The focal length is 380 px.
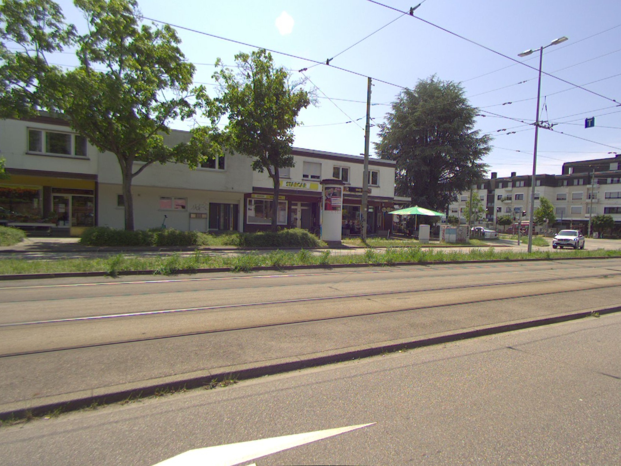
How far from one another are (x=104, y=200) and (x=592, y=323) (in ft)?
90.6

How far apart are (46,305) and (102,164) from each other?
68.6ft

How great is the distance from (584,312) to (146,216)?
26.7m

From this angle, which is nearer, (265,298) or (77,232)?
(265,298)

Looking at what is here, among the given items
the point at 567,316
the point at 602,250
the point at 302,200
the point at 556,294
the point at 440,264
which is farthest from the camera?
the point at 302,200

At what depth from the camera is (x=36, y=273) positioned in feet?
28.6

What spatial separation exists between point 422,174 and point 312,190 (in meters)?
19.2

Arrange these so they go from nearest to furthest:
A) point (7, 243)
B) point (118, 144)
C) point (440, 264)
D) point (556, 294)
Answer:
point (556, 294) < point (440, 264) < point (7, 243) < point (118, 144)

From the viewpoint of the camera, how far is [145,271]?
9.70 m

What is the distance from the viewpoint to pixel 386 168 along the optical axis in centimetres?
3535

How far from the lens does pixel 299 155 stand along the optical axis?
3103 cm

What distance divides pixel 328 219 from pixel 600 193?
241 feet

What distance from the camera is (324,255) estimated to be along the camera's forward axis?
517 inches

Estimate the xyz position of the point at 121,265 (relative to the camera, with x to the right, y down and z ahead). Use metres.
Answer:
(-4.63, 0.78, 9.60)

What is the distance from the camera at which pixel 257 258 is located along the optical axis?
38.1 ft

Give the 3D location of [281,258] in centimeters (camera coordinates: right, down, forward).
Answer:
(-86, 73, 1164)

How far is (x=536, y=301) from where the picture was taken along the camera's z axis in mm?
7693

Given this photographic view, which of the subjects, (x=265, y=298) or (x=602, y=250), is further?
(x=602, y=250)

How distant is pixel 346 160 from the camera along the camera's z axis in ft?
109

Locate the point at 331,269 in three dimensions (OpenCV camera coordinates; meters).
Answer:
(0.65, 1.06, 11.59)

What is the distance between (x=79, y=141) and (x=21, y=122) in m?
2.86

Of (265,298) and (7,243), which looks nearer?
(265,298)

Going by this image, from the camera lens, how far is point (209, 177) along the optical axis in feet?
90.7
